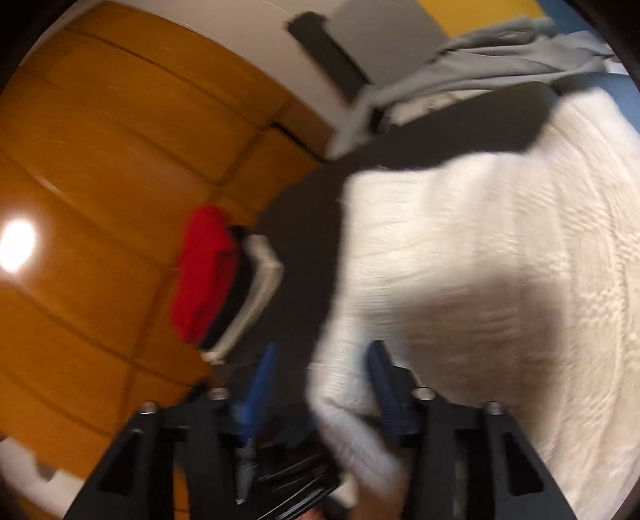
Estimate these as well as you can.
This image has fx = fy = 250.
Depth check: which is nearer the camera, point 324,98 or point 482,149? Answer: point 482,149
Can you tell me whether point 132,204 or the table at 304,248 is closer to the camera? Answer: the table at 304,248
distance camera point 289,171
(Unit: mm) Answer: ~1072 mm
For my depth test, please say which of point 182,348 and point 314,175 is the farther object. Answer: point 182,348
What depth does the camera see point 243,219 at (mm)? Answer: ~952 mm
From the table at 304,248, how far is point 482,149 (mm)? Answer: ~310 mm
